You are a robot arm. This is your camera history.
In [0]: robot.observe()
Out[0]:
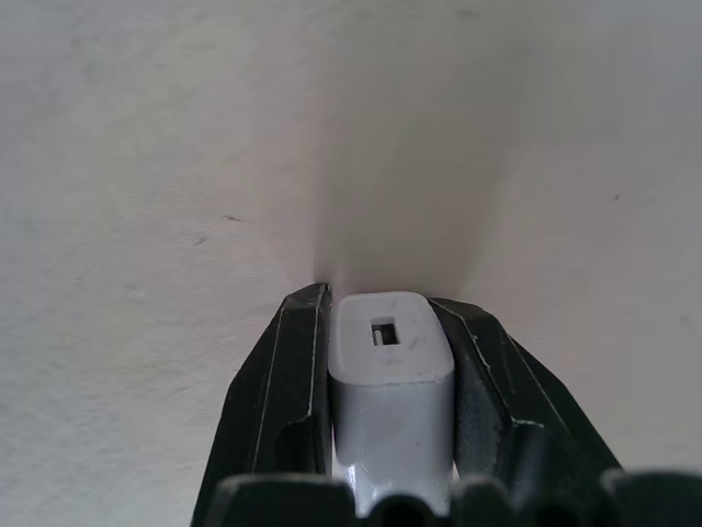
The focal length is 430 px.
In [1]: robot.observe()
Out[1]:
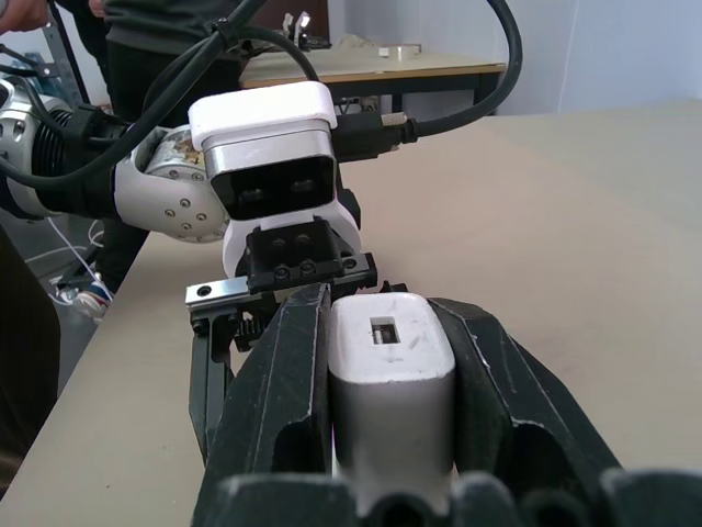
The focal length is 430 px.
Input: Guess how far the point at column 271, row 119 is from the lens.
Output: Approx. 13.9 cm
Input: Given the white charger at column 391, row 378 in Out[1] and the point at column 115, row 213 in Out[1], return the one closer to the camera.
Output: The white charger at column 391, row 378 in Out[1]
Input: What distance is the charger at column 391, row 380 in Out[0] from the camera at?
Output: Approx. 7.5 cm
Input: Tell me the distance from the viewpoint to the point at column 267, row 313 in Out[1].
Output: Approx. 18.0 cm
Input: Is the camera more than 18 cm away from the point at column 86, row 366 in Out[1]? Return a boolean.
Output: True
